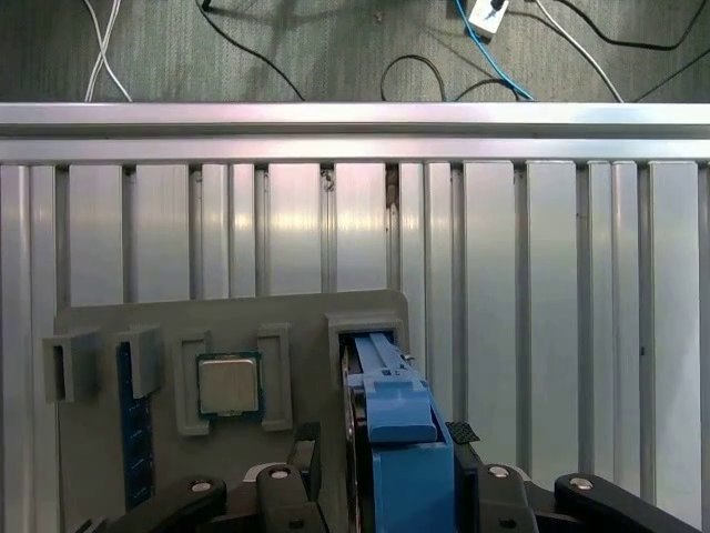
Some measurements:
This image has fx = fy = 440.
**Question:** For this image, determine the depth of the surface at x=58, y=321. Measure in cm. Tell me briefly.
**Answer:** The surface at x=58, y=321 sits 25.4 centimeters from the camera.

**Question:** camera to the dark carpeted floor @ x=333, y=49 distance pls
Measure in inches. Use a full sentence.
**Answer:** Seen from the camera, the dark carpeted floor @ x=333, y=49 lies at a depth of 43.5 inches.

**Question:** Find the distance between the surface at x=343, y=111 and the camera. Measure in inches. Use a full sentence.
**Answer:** In this image, the depth of the surface at x=343, y=111 is roughly 10.5 inches.

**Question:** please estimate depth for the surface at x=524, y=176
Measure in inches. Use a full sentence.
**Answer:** The camera sees the surface at x=524, y=176 at a depth of 10.9 inches.

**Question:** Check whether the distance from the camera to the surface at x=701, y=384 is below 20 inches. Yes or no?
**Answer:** Yes

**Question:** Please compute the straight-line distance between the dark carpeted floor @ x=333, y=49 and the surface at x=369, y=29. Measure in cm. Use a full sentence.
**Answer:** The actual distance between the dark carpeted floor @ x=333, y=49 and the surface at x=369, y=29 is close to 10.6 centimeters.

